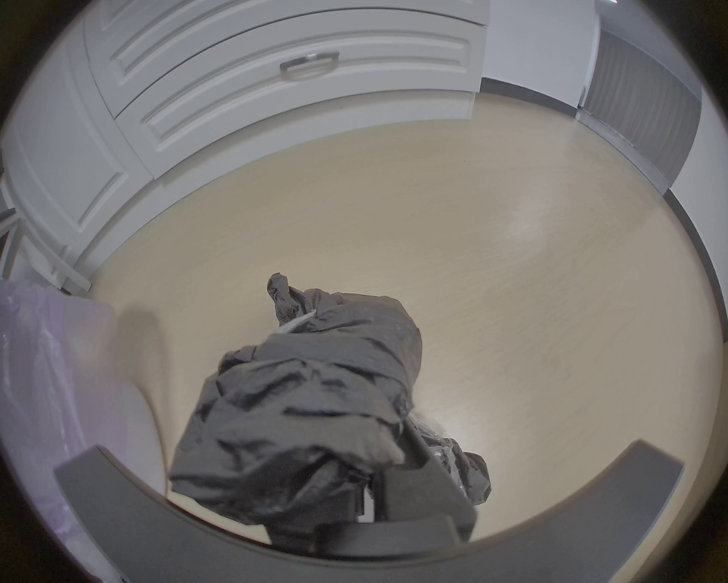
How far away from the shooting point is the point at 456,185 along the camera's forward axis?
242mm

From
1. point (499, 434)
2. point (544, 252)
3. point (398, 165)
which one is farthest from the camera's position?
point (398, 165)

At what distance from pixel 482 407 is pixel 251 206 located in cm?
37.8

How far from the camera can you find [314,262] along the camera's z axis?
201 mm

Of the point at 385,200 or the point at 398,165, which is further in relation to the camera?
the point at 398,165

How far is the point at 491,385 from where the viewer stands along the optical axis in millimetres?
129

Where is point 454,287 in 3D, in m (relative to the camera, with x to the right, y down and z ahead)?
(0.084, -0.004, 0.171)

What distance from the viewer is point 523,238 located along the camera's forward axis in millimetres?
190

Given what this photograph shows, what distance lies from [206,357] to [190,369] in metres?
0.03

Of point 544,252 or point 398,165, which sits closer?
point 544,252

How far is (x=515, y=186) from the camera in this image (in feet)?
0.78

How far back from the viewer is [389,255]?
0.20 metres

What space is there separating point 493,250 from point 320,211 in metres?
0.21

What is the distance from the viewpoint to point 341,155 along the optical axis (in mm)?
310

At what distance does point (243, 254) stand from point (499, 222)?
0.32 meters

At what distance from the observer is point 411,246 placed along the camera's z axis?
19.7 centimetres

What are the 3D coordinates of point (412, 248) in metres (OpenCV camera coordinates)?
(0.050, -0.045, 0.196)

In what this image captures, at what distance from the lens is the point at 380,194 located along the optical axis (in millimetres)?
243

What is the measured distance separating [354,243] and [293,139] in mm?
345

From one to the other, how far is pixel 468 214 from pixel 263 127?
419 millimetres

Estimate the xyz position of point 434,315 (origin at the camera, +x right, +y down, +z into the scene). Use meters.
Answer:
(0.060, 0.020, 0.161)

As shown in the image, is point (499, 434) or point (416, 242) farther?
point (416, 242)

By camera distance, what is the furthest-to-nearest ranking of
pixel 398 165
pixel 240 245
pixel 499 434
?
pixel 398 165, pixel 240 245, pixel 499 434
